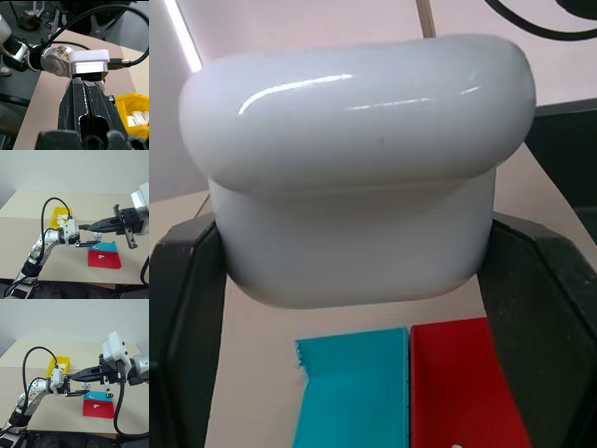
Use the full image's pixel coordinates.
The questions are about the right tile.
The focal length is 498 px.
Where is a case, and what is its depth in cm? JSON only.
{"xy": [354, 172], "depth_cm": 7.2}
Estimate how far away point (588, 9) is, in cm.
27.8
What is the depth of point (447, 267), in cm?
8.9
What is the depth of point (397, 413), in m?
0.275
